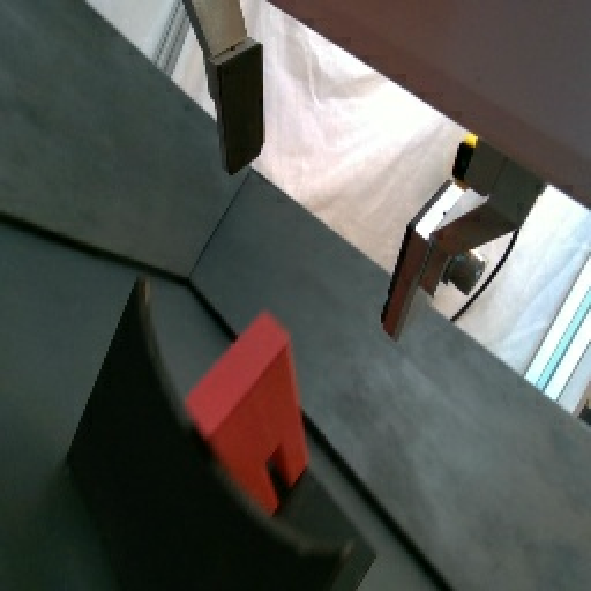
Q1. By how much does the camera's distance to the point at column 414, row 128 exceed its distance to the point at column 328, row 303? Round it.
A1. about 5 in

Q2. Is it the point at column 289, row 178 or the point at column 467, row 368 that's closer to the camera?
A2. the point at column 467, row 368

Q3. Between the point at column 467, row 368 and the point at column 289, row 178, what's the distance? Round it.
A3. about 15 in

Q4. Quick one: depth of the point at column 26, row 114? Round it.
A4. about 12 in

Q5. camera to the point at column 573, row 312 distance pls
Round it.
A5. about 17 in

